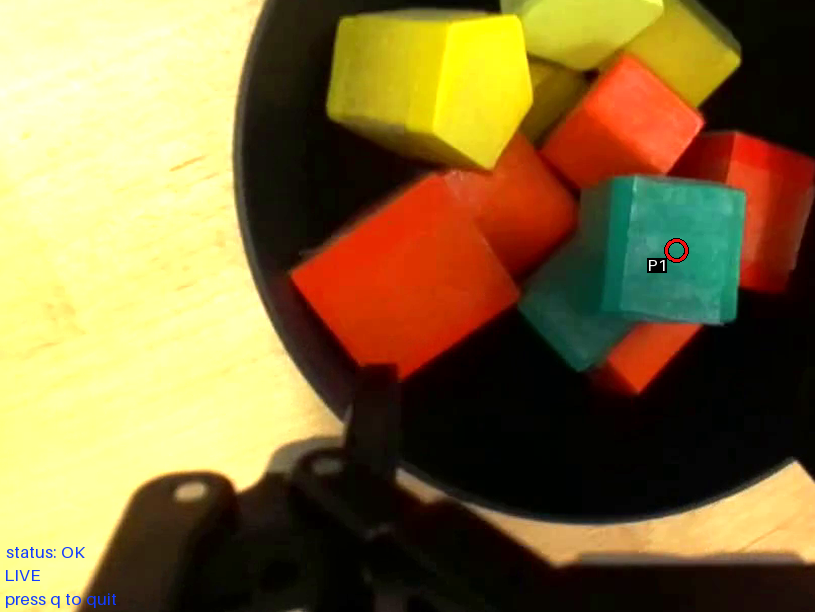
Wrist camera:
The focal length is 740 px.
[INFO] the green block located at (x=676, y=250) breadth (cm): 3
